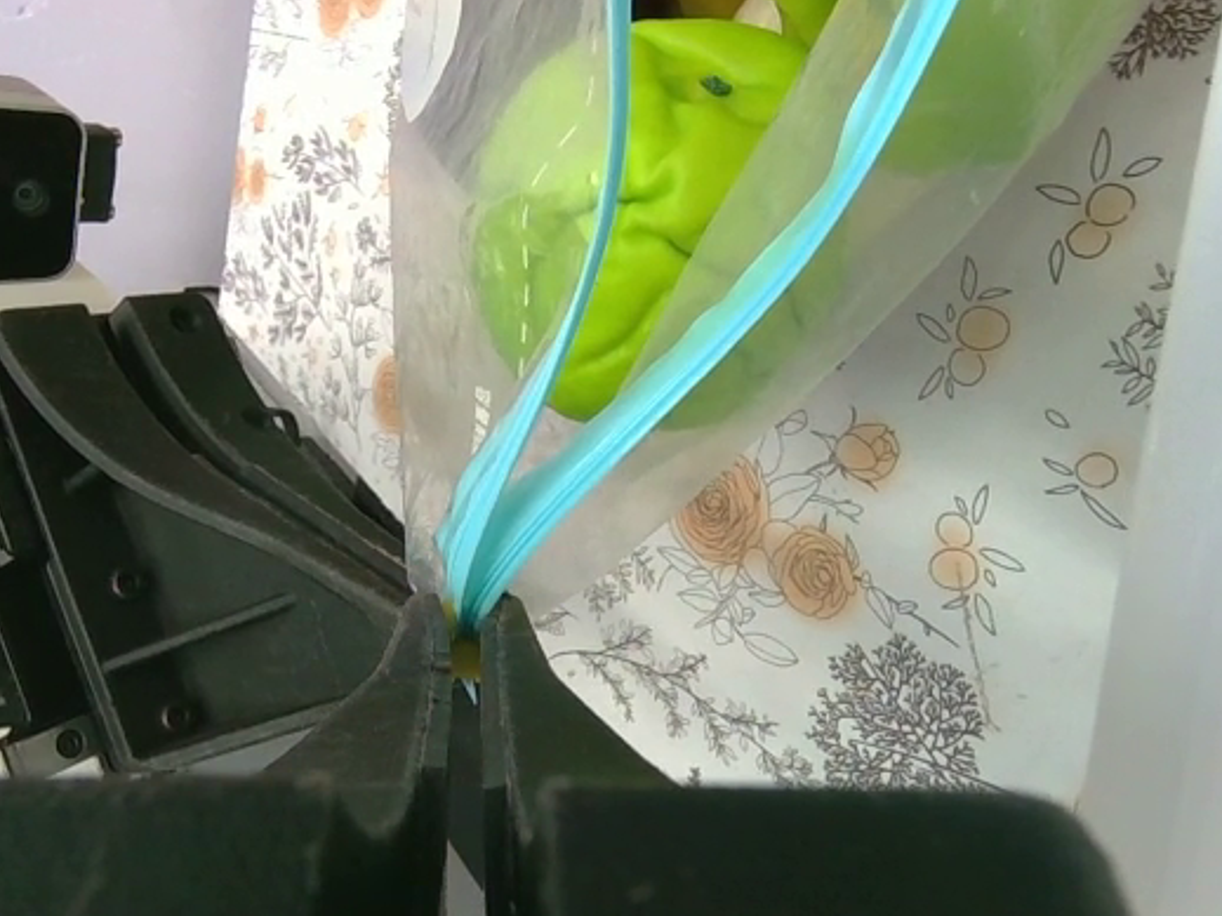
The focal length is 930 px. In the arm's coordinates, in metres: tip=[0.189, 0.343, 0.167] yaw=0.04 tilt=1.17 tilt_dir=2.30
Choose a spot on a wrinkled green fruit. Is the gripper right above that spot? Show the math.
Wrinkled green fruit: pixel (712, 78)
Where the gripper would land: (970, 551)
Gap right in the image ≈ 0.010 m (as if seen from straight overhead; perspective puts the point's pixel left of the landing spot)
Gap up in the image ≈ 0.091 m
Image right, in the arm's axes = (cos(yaw), sin(yaw)) = (cos(0.04), sin(0.04)) = (0.999, 0.040)
Image up, in the arm's axes = (-sin(yaw), cos(yaw)) = (-0.040, 0.999)
Move = gap right × image right + gap up × image up = 0.010 × (0.999, 0.040) + 0.091 × (-0.040, 0.999) = (0.006, 0.091) m
Target = tip + move = (0.189, 0.343) + (0.006, 0.091) = (0.195, 0.434) m
Length of the move = √(0.006² + 0.091²) = 0.091 m
Lined up (within 0.02 m)? 0.091 ≥ 0.02, so no
